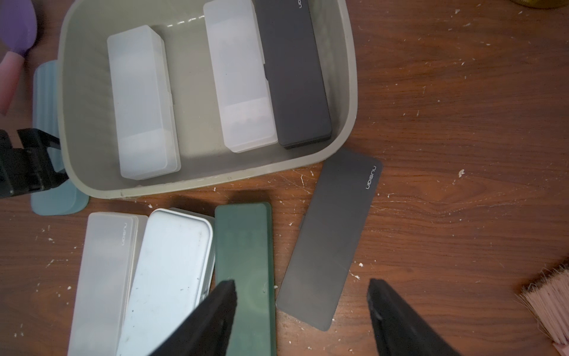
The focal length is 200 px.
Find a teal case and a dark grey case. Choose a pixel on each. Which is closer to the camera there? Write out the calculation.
Teal case: pixel (62, 200), depth ≈ 29.3 cm
Dark grey case: pixel (344, 192), depth ≈ 24.1 cm
Comparison: 24.1 < 29.3
Closer to the camera: dark grey case
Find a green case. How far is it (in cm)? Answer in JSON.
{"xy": [244, 221], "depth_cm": 24.9}
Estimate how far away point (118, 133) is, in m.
0.281
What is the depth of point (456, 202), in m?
0.251
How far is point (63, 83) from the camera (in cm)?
26.0
